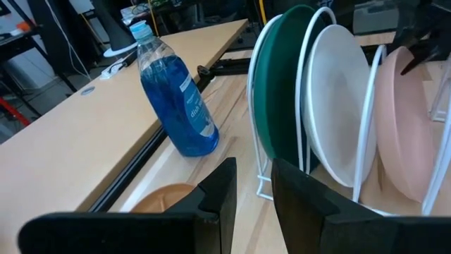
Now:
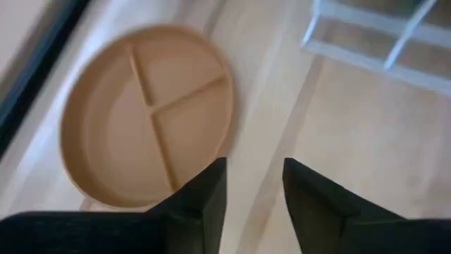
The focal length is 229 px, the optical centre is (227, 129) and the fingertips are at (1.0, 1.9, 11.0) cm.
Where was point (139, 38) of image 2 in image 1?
[167, 190]
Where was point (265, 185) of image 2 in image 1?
out of view
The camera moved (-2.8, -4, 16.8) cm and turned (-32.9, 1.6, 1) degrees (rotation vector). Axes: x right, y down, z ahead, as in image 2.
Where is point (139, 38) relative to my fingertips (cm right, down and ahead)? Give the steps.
Same point in image 1: (167, 190)
Lens distortion: small
Without the rotation = (167, 190) rotated by (32.9, -1.6, -1) degrees = (159, 56)
Disparity in x = 159 - 139 = 20 px
Pixels from centre = 159 - 227 = -68 px
Depth = (focal length * move right - pixels from centre * move ahead) / disparity = (229 * (-2.8) - (-68) * 16.8) / 20 = (-641.2 - (-1142.4)) / 20 = 501.2 / 20 = 25.1 cm
Right of the camera: about -9.8 cm
Down from the camera: about -10.1 cm
Offset = (right, down, depth) - fingertips = (-9.8, -10.1, 25.1) - (1.0, 1.9, 11.0) = (-10.8, -12.0, 14.1) cm
Between the fingers? no
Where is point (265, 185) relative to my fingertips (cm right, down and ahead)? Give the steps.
Same point in image 1: out of view, so can't triangulate
Estimated depth: about 19.8 cm
Right of the camera = (x - centre x) * depth / focal length = (265 - 227) * 19.8 / 229 = 3.3 cm
Down from the camera = (y - centre y) * depth / focal length = (185 - 129) * 19.8 / 229 = 4.8 cm
Offset = (right, down, depth) - fingertips = (3.3, 4.8, 19.8) - (1.0, 1.9, 11.0) = (2.3, 2.9, 8.8) cm
Between the fingers? no
